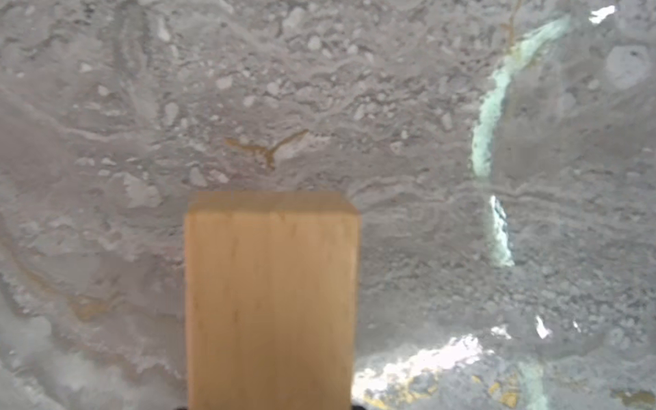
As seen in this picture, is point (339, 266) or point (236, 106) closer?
point (339, 266)

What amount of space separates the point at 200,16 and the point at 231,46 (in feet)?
0.034

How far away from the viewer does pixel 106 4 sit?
105 mm

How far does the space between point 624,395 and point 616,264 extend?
0.113ft

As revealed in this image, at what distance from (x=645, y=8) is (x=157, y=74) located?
0.120 m

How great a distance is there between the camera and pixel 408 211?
123mm

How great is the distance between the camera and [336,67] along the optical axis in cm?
11.4

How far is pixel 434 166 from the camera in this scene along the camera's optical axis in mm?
121

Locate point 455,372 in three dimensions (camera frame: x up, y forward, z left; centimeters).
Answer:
(-4.1, 13.2, -3.3)

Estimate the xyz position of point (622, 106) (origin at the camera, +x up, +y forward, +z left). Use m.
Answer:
(0.023, 0.122, -0.071)

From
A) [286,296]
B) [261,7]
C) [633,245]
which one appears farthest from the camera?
[633,245]

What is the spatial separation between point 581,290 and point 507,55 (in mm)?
60

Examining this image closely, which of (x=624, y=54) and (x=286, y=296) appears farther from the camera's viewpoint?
(x=624, y=54)

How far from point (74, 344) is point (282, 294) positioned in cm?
7.8

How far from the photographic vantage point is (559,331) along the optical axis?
0.435 feet

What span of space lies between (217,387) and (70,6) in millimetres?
91

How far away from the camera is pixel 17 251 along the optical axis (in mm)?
115

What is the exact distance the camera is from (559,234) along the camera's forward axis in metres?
0.127

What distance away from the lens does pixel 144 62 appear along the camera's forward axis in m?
0.109

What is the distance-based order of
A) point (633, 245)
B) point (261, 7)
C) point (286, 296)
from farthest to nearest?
point (633, 245) → point (261, 7) → point (286, 296)

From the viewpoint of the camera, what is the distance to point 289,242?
77 mm

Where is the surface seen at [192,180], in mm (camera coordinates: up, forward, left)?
(6, 116, 36)

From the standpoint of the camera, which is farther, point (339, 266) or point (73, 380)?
point (73, 380)
